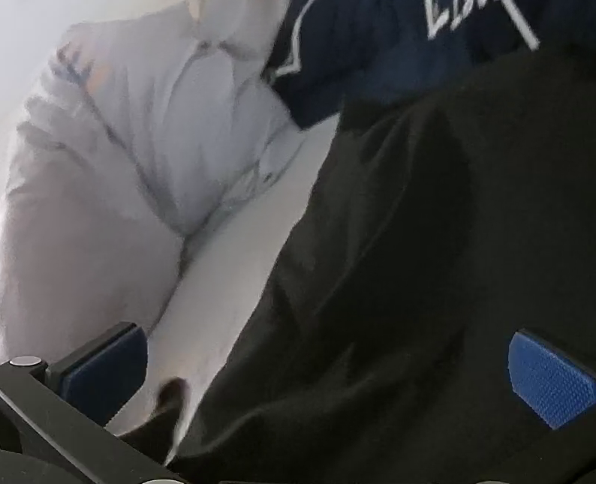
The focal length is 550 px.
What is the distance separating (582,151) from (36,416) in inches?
6.48

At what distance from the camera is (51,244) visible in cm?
74.1

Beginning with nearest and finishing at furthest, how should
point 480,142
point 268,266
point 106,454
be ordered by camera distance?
point 106,454 < point 480,142 < point 268,266

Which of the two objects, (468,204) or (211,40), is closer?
(468,204)

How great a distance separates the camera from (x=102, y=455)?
6.8cm

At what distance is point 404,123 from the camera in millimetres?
232

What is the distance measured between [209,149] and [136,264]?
19.9 cm

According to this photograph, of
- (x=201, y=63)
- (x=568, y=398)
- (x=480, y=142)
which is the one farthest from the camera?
(x=201, y=63)

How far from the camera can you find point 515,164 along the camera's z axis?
0.601 ft

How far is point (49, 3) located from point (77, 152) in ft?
2.09

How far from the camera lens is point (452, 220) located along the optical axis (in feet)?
0.67

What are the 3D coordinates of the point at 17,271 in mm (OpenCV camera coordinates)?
(-385, 46, 715)

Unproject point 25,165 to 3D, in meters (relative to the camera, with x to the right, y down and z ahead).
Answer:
(-0.406, -0.107, 0.774)

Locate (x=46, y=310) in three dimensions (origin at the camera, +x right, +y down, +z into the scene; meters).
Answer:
(-0.335, 0.095, 0.707)

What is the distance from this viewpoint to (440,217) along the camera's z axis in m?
0.21

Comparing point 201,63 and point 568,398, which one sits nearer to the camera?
point 568,398

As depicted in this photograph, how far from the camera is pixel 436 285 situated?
8.19 inches

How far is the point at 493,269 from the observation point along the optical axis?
188 millimetres

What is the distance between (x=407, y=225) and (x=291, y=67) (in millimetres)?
700

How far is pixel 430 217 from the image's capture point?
20.9 centimetres

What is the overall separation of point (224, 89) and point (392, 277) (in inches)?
24.96

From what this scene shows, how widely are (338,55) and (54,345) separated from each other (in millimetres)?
556
